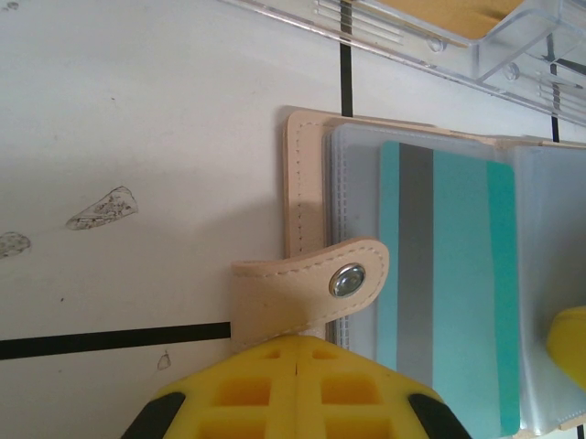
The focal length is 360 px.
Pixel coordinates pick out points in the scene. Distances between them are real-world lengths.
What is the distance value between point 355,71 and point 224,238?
0.066 meters

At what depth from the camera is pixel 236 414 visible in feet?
0.191

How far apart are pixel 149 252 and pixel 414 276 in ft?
0.228

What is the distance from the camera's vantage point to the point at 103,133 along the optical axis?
8.4cm

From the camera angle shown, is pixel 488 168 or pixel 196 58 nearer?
pixel 196 58

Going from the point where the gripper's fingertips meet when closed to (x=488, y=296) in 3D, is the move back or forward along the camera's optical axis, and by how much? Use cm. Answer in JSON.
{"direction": "forward", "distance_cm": 1.7}

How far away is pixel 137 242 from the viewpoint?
85 mm

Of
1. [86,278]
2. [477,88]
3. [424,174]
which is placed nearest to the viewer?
[86,278]

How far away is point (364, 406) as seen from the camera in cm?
6.0

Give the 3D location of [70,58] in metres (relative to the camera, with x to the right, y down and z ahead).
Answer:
(-0.051, -0.038, 0.083)

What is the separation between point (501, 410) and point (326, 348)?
0.226ft

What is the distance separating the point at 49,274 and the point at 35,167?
0.077 feet

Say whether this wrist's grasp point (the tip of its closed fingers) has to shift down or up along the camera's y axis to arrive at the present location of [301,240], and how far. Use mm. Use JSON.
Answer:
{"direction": "up", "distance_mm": 29}

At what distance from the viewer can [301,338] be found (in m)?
0.087

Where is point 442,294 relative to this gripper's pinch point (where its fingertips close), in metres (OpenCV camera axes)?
(0.042, -0.013, 0.010)

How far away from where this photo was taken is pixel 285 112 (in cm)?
10.2

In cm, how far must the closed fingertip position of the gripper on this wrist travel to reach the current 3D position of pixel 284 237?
3.0

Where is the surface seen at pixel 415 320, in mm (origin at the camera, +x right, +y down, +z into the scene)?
(34, 27, 99)

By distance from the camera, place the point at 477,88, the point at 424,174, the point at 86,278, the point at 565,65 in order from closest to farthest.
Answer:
the point at 86,278 → the point at 424,174 → the point at 477,88 → the point at 565,65

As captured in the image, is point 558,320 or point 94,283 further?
point 558,320

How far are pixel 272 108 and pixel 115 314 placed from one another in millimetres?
66

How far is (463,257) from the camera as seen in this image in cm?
10.8

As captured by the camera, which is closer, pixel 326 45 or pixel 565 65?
pixel 326 45

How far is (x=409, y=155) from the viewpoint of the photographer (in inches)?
4.11

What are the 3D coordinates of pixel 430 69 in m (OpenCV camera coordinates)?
(0.048, -0.053, 0.124)

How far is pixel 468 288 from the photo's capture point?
10.8cm

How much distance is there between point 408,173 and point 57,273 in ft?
0.301
